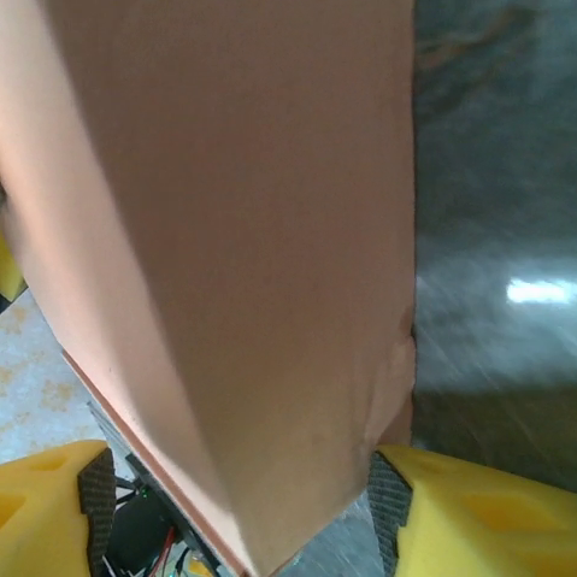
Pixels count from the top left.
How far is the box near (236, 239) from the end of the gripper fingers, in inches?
My estimate: 2.1 in.

